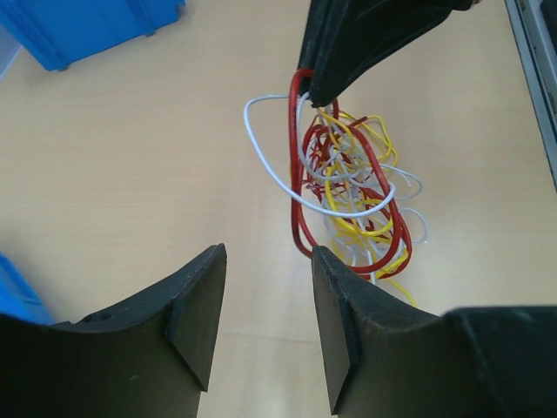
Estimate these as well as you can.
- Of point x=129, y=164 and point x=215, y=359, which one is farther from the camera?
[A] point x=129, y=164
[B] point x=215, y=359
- [A]
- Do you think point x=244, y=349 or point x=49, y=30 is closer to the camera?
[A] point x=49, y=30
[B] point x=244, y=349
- [B]
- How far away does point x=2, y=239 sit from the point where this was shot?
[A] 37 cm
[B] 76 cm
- [A]
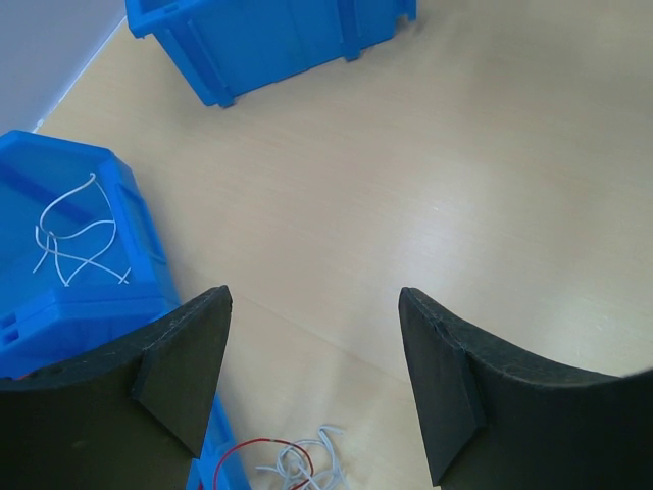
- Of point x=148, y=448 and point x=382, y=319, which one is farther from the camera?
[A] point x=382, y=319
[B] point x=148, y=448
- [A]
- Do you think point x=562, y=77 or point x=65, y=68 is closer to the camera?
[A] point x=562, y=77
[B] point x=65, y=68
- [A]
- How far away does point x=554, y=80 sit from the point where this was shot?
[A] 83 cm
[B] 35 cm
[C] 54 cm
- [B]
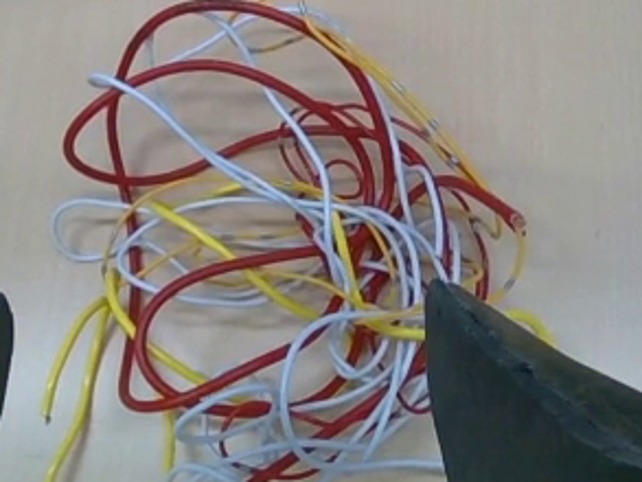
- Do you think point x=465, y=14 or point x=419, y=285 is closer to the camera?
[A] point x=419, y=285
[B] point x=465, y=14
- [A]
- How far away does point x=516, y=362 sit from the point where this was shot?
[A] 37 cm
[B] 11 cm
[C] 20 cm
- [B]
